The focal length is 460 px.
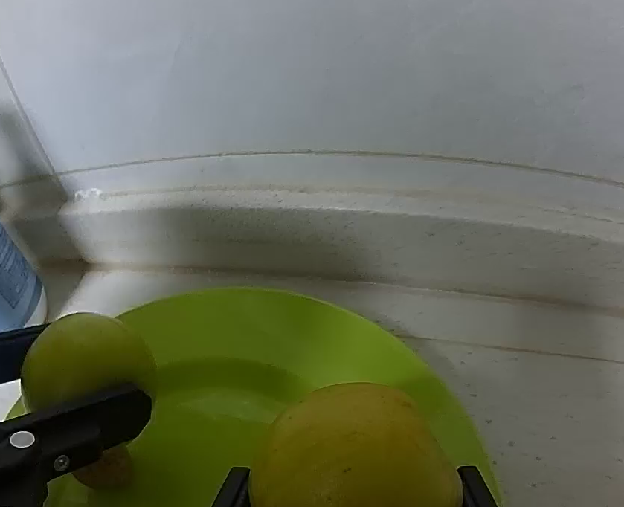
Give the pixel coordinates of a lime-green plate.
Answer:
(428, 404)

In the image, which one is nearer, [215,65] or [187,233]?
[215,65]

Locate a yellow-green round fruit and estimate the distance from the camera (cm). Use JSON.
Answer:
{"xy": [355, 482], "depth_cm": 8.1}

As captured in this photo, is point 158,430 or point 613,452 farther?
point 158,430

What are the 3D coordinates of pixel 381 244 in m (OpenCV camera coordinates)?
(0.031, -0.004, 0.205)

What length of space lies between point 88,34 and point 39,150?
0.091 m

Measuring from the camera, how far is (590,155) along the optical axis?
15.9 centimetres

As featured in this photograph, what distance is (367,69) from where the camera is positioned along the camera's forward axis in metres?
0.166

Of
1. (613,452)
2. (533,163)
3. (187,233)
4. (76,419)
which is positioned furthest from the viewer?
(187,233)

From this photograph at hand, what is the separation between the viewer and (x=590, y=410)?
15.4cm

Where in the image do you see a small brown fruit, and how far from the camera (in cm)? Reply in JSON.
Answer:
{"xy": [109, 470], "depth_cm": 15.1}

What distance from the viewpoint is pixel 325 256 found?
0.219 metres

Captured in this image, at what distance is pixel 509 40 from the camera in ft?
0.461

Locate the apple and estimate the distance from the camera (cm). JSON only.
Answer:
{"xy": [87, 355], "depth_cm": 12.5}

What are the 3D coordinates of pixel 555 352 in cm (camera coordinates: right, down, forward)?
(10.7, 4.0, 17.8)

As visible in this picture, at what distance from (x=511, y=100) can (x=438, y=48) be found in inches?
1.32

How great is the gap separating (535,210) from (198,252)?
167 mm

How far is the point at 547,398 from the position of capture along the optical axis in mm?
163

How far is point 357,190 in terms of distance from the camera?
0.658ft

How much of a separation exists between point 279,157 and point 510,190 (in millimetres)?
101

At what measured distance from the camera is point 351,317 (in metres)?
0.180
